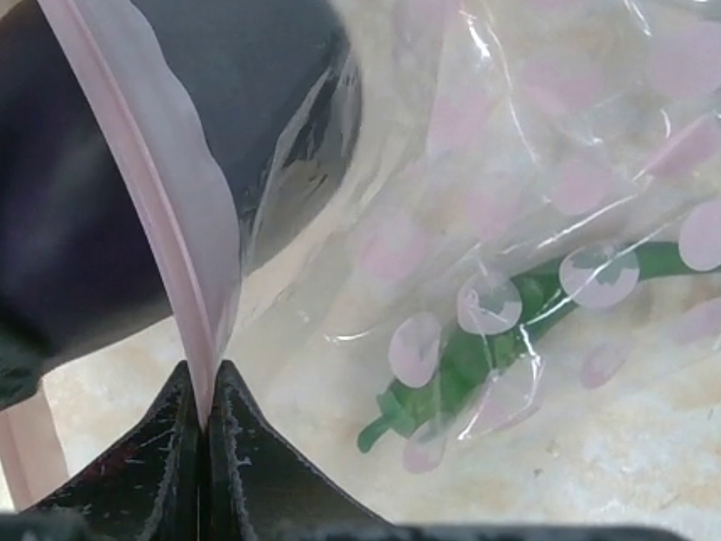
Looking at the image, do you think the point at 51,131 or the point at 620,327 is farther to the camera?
the point at 620,327

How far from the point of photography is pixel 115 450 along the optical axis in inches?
3.66

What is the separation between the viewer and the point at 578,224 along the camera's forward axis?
34.2 centimetres

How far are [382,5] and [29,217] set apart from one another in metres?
0.259

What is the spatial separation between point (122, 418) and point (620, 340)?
0.231 m

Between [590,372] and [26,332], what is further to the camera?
[590,372]

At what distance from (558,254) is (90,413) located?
0.760ft

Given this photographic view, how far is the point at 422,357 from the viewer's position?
345 mm

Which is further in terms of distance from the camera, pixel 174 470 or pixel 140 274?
pixel 140 274

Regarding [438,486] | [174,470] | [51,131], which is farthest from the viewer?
[438,486]

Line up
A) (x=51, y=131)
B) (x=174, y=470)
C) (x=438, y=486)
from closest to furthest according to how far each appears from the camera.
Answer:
1. (x=174, y=470)
2. (x=51, y=131)
3. (x=438, y=486)

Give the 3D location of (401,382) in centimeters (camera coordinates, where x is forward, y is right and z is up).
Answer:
(34.4, 1.7, -5.1)

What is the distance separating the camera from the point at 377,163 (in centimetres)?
35.0

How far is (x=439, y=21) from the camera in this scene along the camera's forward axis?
34.6 cm

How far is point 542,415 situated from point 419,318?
67 millimetres

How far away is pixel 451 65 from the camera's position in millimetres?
347

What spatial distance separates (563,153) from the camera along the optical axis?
343 millimetres

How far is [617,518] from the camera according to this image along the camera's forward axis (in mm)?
331

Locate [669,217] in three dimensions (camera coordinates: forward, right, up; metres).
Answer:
(0.340, 0.130, 0.023)

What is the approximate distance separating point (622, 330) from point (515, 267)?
52 mm

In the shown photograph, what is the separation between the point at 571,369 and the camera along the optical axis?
13.47 inches

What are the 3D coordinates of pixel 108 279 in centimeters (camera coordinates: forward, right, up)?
(13.0, -4.7, -0.2)

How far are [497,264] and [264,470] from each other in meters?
0.267
